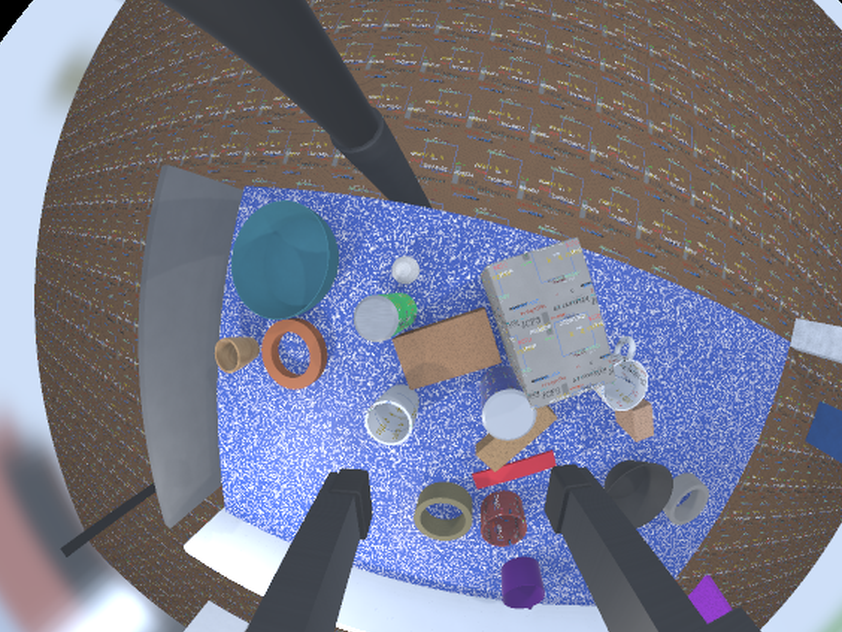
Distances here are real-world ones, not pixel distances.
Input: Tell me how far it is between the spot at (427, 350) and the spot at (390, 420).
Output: 5 inches.
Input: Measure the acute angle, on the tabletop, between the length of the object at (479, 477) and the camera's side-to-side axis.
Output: 20°.
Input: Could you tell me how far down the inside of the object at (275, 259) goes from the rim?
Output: 3 inches.
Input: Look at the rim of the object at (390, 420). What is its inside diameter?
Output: 2 inches.
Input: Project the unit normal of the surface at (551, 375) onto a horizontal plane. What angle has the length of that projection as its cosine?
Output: 90°.
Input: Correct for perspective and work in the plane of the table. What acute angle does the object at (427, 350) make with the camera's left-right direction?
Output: 19°.
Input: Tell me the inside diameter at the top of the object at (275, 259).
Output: 7 inches.
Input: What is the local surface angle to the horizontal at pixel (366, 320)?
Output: 0°.
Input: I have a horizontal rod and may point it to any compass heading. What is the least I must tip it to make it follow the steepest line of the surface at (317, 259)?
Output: 0°.
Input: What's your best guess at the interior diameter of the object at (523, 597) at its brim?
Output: 3 inches.
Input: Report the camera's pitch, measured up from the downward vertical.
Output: 10°.
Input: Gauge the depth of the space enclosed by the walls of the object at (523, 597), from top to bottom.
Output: 3 inches.
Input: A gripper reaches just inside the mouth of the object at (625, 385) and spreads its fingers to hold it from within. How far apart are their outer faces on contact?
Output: 3 inches.
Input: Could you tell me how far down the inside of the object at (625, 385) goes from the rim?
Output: 3 inches.
